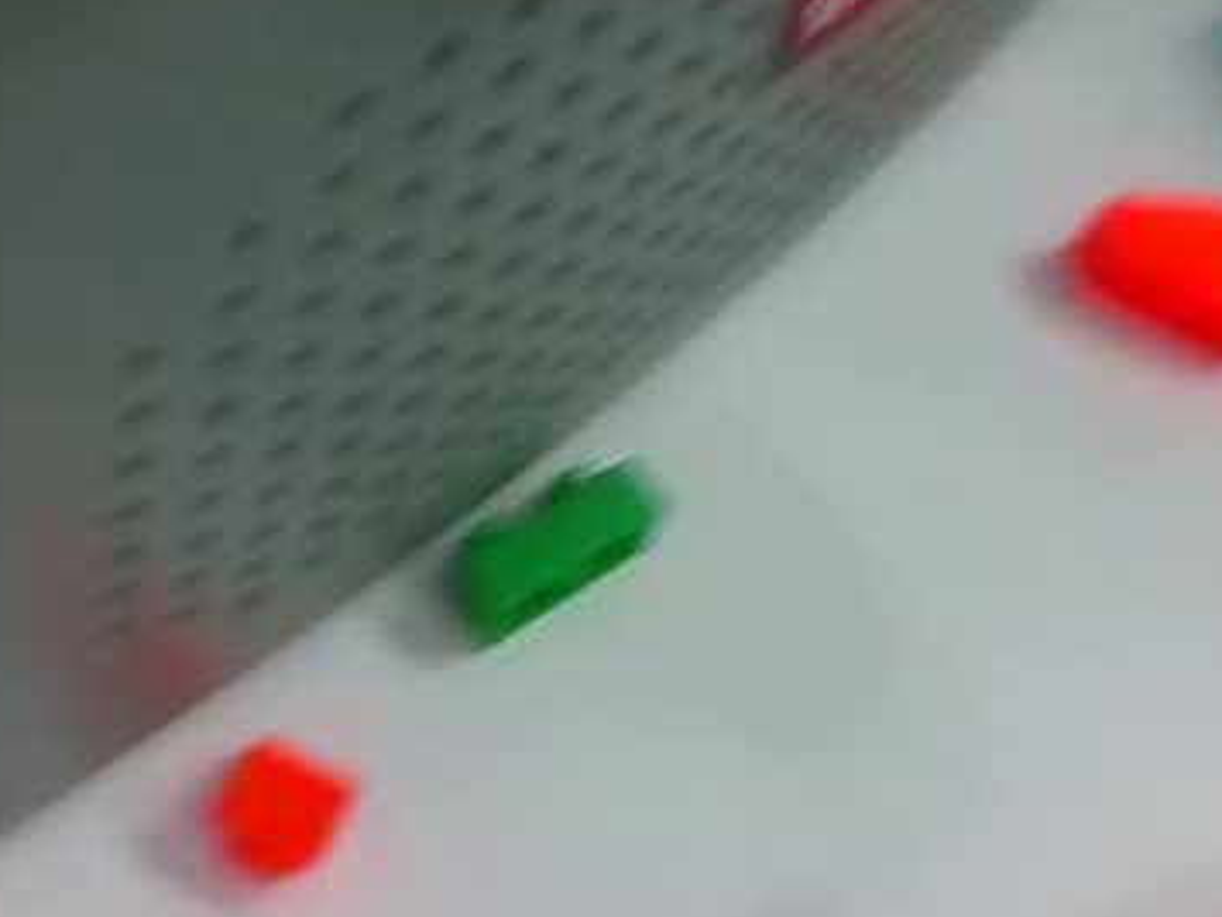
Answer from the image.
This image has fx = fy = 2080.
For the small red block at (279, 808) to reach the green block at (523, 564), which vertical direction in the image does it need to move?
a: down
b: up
b
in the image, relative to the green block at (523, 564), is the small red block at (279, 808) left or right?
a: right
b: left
b
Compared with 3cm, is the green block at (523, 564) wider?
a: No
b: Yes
a
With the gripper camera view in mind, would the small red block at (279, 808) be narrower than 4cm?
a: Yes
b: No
a
